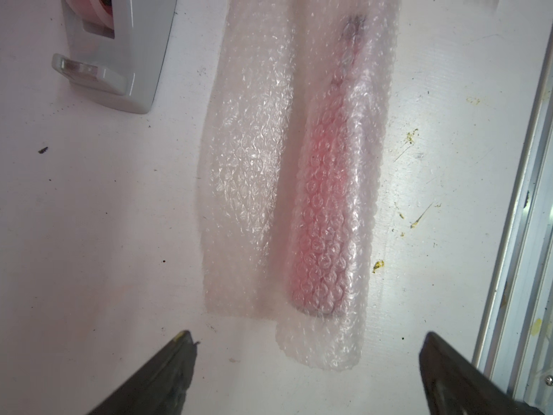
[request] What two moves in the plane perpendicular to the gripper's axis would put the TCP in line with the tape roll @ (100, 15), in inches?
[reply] left by 5.7 in / up by 5.0 in
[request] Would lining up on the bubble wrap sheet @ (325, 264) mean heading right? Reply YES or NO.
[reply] YES
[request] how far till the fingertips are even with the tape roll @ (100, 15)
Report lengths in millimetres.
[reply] around 149 mm
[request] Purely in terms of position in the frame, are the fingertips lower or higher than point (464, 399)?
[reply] higher
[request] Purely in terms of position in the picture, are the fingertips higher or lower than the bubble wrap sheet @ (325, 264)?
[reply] lower
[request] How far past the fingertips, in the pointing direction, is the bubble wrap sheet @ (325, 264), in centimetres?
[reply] around 7.0 cm
